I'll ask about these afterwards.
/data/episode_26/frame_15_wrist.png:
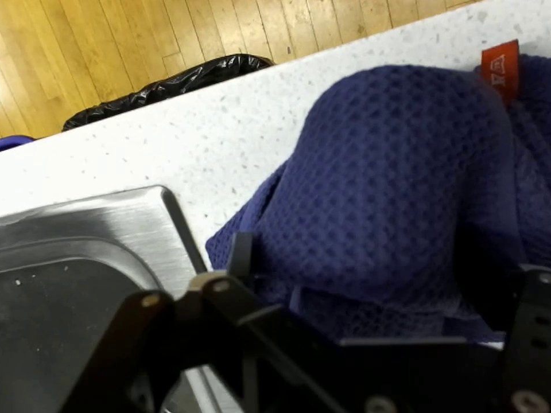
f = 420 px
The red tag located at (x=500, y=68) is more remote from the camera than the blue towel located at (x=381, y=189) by 0.038 metres.
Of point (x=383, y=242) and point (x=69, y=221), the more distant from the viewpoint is point (x=69, y=221).
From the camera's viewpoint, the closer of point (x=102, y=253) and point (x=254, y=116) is point (x=254, y=116).
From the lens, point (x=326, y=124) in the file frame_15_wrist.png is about 0.140 metres away.
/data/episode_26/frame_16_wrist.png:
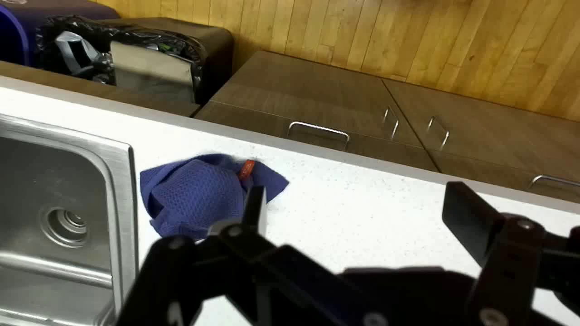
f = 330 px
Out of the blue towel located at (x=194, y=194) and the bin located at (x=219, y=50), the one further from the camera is the bin.
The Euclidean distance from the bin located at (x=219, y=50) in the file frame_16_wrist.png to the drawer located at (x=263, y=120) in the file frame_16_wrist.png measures 0.461 metres.
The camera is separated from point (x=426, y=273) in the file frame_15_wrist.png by 0.124 metres.
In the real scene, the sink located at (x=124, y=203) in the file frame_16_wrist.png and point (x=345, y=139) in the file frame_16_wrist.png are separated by 0.370 metres, point to point.
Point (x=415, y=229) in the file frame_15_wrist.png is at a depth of 0.123 metres.
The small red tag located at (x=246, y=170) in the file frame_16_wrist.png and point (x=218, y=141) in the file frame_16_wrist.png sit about 0.054 metres from each other.
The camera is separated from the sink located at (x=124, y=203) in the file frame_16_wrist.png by 0.497 metres.
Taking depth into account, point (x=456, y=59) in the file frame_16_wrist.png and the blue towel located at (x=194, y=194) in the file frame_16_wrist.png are 1.051 metres apart.
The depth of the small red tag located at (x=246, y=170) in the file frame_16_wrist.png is 0.444 metres.
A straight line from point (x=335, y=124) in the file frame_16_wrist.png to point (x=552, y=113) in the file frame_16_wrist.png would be 0.987 metres long.
